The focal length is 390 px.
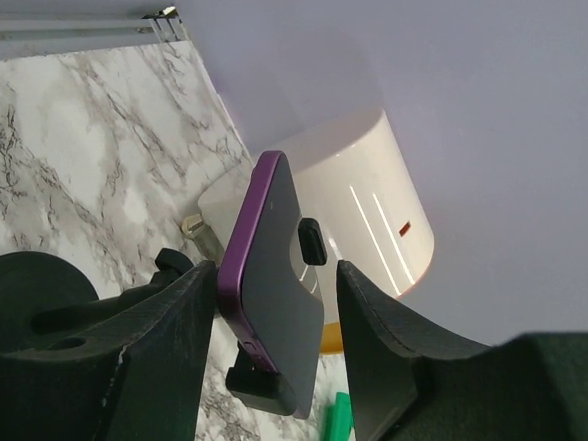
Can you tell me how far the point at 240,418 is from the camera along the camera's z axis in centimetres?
47.2

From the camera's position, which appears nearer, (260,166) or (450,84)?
(260,166)

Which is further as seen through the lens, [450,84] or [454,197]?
[454,197]

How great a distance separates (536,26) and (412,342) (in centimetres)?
54.0

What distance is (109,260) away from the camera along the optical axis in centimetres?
37.0

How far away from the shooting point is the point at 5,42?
0.342 metres

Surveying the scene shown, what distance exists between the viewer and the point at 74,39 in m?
0.411

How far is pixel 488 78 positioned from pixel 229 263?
51.1cm

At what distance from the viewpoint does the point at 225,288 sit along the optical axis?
0.117 metres

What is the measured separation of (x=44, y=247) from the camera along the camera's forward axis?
32.0cm

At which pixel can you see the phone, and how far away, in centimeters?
(272, 276), 14.7 centimeters

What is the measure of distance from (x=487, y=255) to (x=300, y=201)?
39.0 cm

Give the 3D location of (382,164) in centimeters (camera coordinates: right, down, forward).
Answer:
(8.8, -5.5, 38.8)

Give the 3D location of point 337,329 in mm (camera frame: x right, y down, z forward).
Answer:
(48, 120, 430)

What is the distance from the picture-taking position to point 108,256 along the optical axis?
37.0cm

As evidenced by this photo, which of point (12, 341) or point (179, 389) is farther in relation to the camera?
point (12, 341)

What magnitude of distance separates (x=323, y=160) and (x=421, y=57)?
26.9 centimetres

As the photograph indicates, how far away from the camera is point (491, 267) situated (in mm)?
617
